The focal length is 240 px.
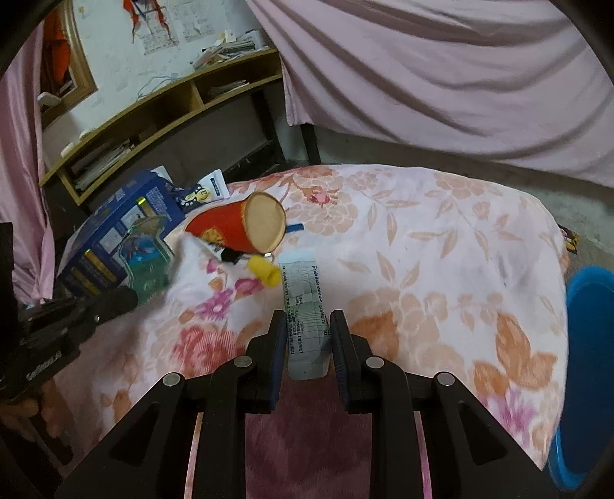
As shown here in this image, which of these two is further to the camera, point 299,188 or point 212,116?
point 212,116

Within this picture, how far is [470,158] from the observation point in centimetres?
75.7

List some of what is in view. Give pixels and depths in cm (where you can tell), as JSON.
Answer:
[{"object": "floral blanket", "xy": [441, 238], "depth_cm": 17.4}, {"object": "blue bin", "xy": [587, 365]}, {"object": "wooden shelf", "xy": [161, 111], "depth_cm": 70.2}, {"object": "flattened grey-white box", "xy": [304, 307], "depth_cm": 12.0}, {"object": "red paper cup", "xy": [246, 227], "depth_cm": 17.6}]

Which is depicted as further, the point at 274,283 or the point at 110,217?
the point at 110,217

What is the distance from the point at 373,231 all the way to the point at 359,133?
0.863 metres

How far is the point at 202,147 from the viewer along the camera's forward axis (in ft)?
3.426

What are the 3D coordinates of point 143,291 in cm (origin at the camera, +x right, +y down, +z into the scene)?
(-12.2, 2.7, 14.8)

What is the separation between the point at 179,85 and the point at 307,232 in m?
0.742

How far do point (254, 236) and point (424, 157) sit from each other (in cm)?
102.3

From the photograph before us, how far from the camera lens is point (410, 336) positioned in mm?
124

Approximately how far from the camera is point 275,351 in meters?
0.085

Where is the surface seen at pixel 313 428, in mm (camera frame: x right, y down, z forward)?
(5, 88, 96)

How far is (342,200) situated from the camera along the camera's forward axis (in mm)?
234

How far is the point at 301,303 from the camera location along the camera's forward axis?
4.81 inches

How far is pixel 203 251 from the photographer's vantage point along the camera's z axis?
21.1cm

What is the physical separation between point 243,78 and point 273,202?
101.6 centimetres

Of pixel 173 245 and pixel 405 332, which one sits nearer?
pixel 405 332

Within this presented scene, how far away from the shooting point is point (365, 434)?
0.087 m
